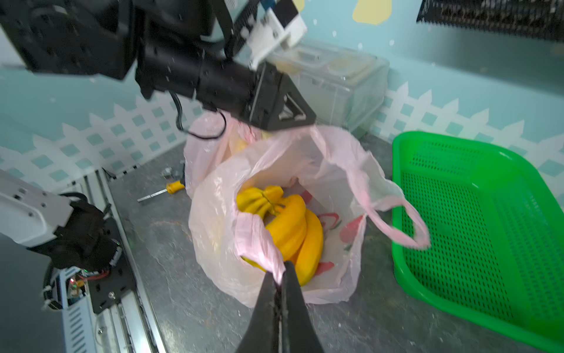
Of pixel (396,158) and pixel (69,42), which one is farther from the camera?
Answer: pixel (396,158)
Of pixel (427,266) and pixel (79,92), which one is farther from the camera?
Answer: pixel (79,92)
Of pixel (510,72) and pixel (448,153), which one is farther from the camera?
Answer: pixel (448,153)
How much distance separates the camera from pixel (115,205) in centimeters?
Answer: 52.2cm
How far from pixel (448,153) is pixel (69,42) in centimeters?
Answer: 68.8cm
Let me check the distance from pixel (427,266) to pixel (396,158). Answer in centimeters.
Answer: 21.0cm
